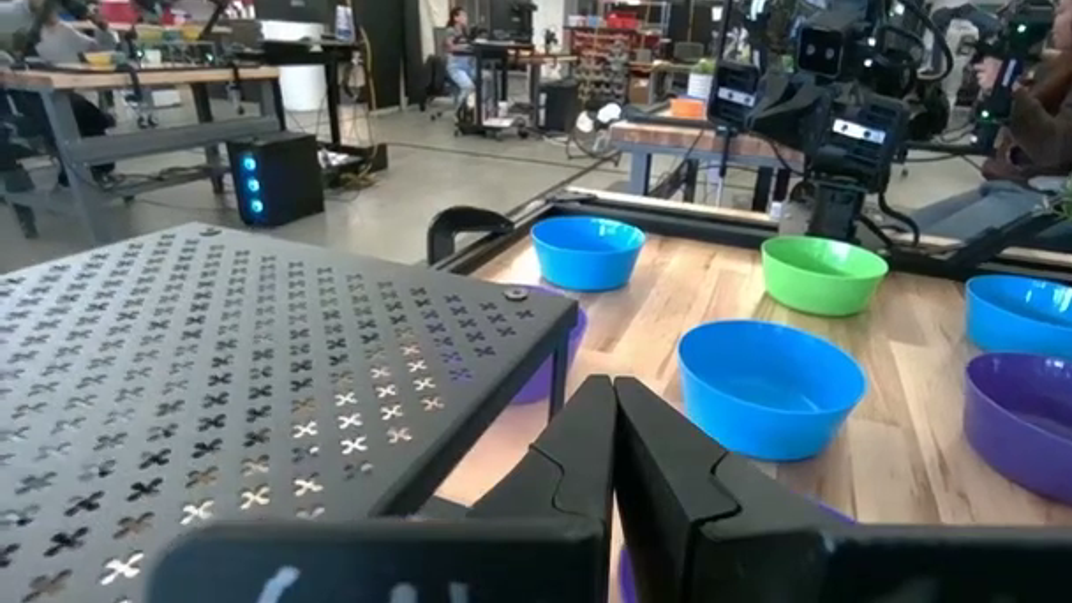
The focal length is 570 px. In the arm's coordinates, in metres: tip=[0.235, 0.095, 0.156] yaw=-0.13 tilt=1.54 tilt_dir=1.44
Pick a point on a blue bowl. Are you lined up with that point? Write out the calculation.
Blue bowl: at (781, 416)
Where the gripper would land if lowered straight down: (609, 550)
Gap right in the image ≈ 0.118 m
Gap up in the image ≈ 0.189 m
Image right, in the arm's axes = (cos(yaw), sin(yaw)) = (cos(-0.13), sin(-0.13)) = (0.992, -0.130)
Image up, in the arm's axes = (-sin(yaw), cos(yaw)) = (0.130, 0.992)
Move = gap right * image right + gap up * image up = 0.118 * (0.992, -0.130) + 0.189 * (0.130, 0.992) = (0.142, 0.172) m
Goal = tip + move = (0.235, 0.095) + (0.142, 0.172) = (0.377, 0.267) m
Distance to move = sqrt(0.142^2 + 0.172^2) = 0.223 m
Lined up (within 0.02 m)? 0.223 >= 0.02, so no
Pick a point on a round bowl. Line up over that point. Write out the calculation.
Round bowl: at (1044, 402)
Where the gripper would land if lowered straight down: (609, 550)
Gap right in the image ≈ 0.336 m
Gap up in the image ≈ 0.256 m
Image right, in the arm's axes = (cos(yaw), sin(yaw)) = (cos(-0.13), sin(-0.13)) = (0.992, -0.130)
Image up, in the arm's axes = (-sin(yaw), cos(yaw)) = (0.130, 0.992)
Move = gap right * image right + gap up * image up = 0.336 * (0.992, -0.130) + 0.256 * (0.130, 0.992) = (0.367, 0.210) m
Goal = tip + move = (0.235, 0.095) + (0.367, 0.210) = (0.602, 0.305) m
Distance to move = sqrt(0.367^2 + 0.210^2) = 0.423 m
Already lined up (within 0.02 m)? 0.423 >= 0.02, so no
